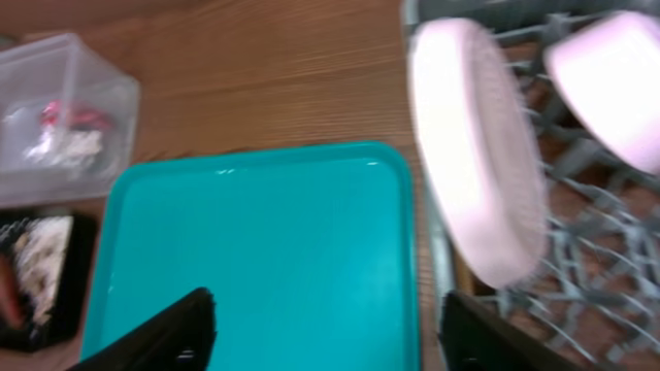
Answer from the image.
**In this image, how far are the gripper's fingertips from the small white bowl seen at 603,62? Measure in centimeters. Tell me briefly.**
23.9 cm, roughly.

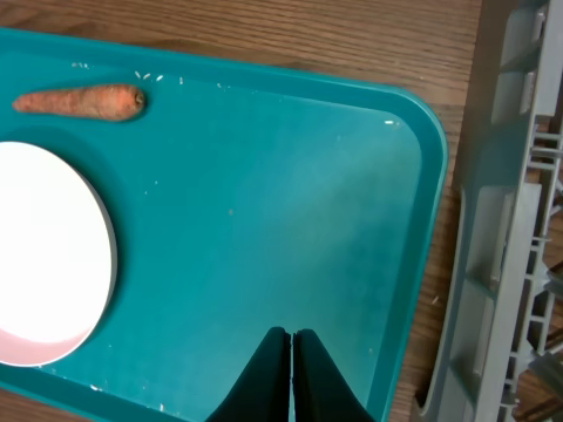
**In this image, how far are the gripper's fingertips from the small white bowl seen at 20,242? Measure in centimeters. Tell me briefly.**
33.0 cm, roughly.

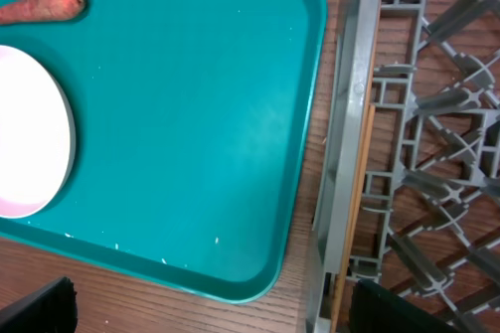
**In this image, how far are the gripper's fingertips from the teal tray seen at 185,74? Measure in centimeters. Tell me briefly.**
24.6 cm, roughly.

